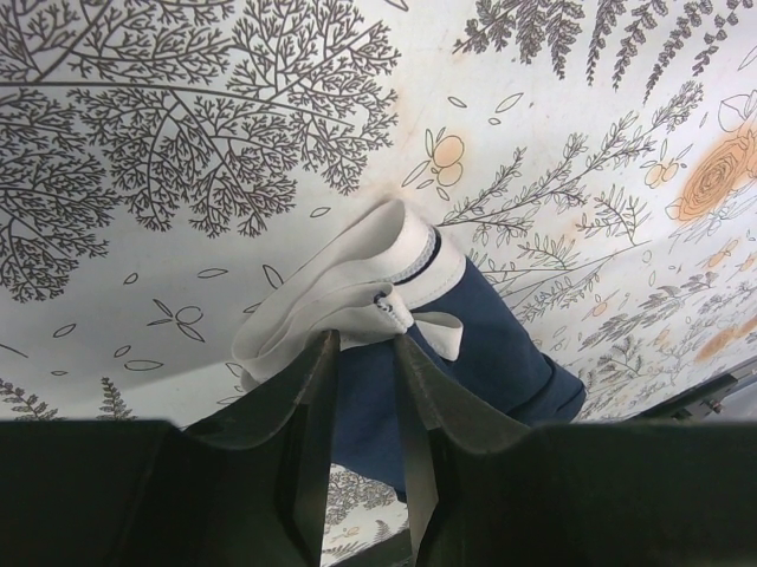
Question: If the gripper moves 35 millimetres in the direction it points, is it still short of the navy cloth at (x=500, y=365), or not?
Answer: no

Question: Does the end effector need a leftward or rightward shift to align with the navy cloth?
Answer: right

